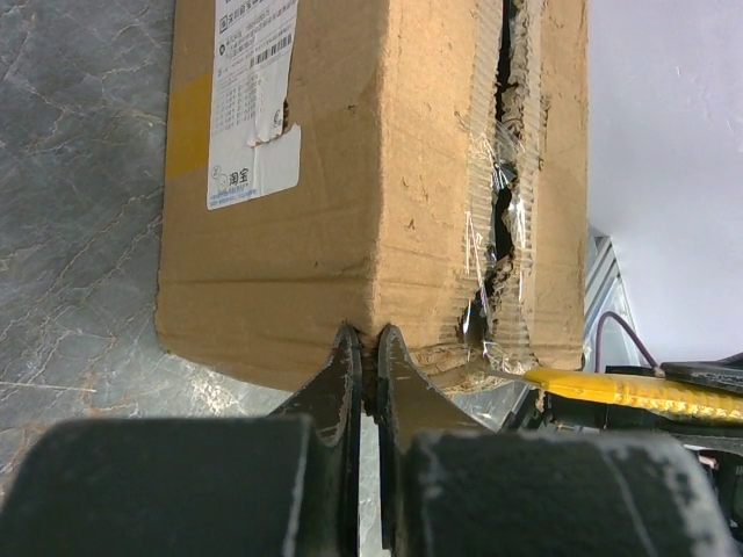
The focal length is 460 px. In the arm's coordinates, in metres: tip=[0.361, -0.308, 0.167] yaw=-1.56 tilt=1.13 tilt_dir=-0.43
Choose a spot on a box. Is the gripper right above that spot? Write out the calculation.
Box: pixel (339, 197)
Where the gripper would land: (191, 331)
Gap right in the image ≈ -0.014 m, ignoring height (the point only appears right of the landing spot because of the viewpoint)
Gap up in the image ≈ 0.045 m
Image right, in the arm's axes = (cos(yaw), sin(yaw)) = (cos(-1.56), sin(-1.56)) = (0.011, -1.000)
Image up, in the arm's axes = (-sin(yaw), cos(yaw)) = (1.000, 0.011)
Move = gap right × image right + gap up × image up = -0.014 × (0.011, -1.000) + 0.045 × (1.000, 0.011) = (0.045, 0.014) m
New position = tip + move = (0.361, -0.308) + (0.045, 0.014) = (0.406, -0.294) m
Length of the move = √(0.045² + 0.014²) = 0.047 m
Lined up (within 0.02 m)? 0.047 ≥ 0.02, so no
